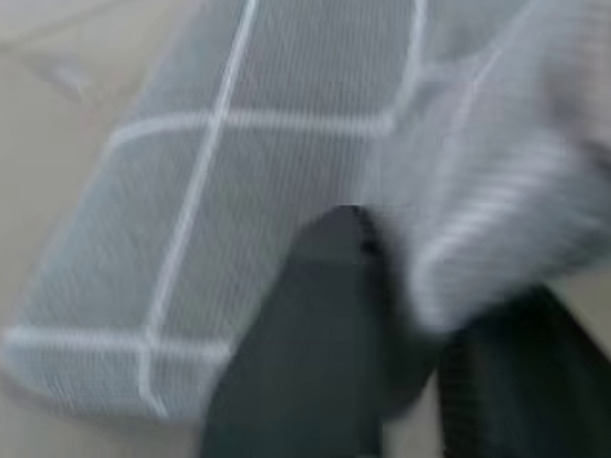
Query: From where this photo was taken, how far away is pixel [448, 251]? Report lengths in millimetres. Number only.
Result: 66
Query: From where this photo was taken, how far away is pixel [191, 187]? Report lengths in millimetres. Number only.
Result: 121
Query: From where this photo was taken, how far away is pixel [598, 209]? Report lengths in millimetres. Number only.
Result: 61
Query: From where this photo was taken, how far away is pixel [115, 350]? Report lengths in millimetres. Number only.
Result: 118
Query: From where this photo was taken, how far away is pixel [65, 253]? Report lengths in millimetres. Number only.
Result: 132
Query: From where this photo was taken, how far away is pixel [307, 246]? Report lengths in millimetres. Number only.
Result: 80
